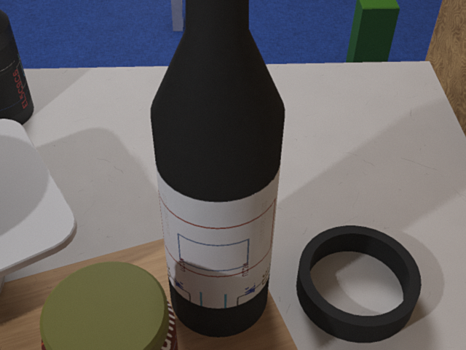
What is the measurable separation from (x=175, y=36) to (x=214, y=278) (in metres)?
2.099

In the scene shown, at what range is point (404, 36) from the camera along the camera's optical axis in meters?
2.406

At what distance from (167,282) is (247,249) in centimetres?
12.5

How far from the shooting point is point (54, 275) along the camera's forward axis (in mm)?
481

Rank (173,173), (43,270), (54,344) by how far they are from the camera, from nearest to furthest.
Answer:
(54,344) < (173,173) < (43,270)

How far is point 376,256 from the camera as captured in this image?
1.626 feet

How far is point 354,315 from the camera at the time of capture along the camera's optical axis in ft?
1.420

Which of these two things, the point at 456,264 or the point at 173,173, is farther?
the point at 456,264

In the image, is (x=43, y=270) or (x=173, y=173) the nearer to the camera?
(x=173, y=173)

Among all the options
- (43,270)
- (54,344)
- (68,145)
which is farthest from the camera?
(68,145)

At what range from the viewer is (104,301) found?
324 millimetres

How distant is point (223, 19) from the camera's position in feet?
0.919

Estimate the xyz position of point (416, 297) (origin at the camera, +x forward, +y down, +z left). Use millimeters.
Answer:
(444, 91, -136)

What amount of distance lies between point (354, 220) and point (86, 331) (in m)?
0.285

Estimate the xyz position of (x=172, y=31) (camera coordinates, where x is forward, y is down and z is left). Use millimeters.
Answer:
(2411, -575, 241)

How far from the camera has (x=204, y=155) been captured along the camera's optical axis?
31.2 cm

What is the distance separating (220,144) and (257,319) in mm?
191

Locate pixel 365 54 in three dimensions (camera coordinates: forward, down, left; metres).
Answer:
(2.142, -0.430, -0.472)

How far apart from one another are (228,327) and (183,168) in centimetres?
16.0

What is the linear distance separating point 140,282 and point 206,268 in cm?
6.2

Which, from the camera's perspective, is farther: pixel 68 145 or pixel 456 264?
pixel 68 145

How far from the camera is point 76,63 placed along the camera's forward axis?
2.253 meters

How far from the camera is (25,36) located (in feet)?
7.792
